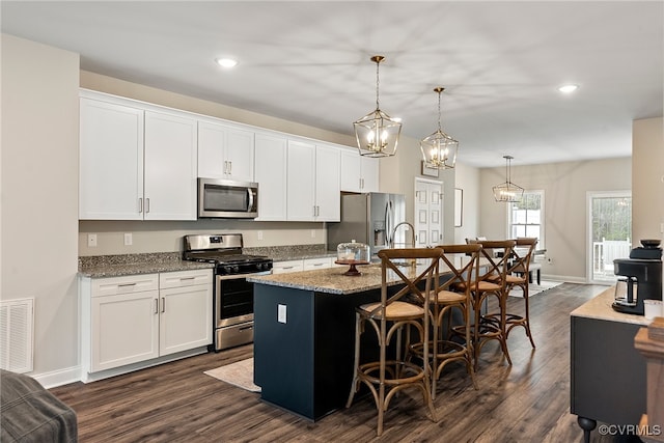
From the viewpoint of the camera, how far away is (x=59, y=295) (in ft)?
11.2

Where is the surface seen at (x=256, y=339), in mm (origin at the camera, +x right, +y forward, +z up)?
(-548, 3104, -861)

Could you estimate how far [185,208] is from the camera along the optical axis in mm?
4297

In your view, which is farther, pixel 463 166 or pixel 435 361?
pixel 463 166

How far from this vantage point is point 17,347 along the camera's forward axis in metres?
3.14

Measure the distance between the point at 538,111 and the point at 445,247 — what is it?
3.15 m

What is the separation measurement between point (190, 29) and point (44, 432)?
2697 millimetres

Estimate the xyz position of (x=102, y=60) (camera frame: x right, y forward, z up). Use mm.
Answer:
(-1956, 3627, 1369)

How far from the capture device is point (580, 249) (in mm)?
9336

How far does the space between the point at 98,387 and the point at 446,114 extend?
466 cm

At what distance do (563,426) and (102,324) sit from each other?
343cm

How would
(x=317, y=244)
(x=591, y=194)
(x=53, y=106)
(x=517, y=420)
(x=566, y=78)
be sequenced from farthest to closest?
(x=591, y=194) > (x=317, y=244) > (x=566, y=78) > (x=53, y=106) > (x=517, y=420)

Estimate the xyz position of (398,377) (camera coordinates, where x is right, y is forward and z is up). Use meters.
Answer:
(0.49, 3.11, -1.14)

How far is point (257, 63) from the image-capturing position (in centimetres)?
369

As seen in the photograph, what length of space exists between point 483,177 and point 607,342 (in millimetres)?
9187

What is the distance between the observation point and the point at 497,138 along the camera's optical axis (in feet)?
22.7

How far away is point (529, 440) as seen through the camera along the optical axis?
252 cm

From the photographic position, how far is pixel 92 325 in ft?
11.1

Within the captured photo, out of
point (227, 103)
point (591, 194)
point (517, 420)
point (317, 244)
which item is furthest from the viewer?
point (591, 194)

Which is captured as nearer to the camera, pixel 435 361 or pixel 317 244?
pixel 435 361

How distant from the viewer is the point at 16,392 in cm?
126

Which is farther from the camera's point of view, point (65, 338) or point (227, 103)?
point (227, 103)

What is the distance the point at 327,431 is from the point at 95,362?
6.60 ft
